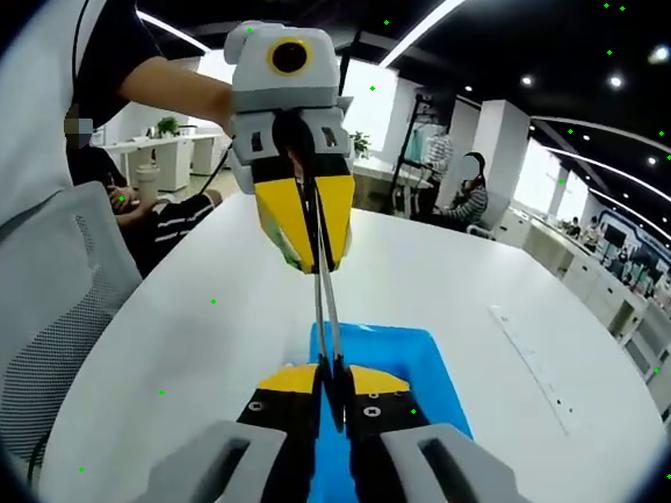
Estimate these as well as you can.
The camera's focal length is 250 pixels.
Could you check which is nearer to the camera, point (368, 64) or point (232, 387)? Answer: Point (232, 387).
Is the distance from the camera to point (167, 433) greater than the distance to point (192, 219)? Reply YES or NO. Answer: NO.
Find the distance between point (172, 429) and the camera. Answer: Approx. 12.5 cm.
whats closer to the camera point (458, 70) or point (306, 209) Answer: Point (306, 209).
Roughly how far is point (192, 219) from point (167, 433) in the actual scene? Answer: Approx. 82.4 cm.
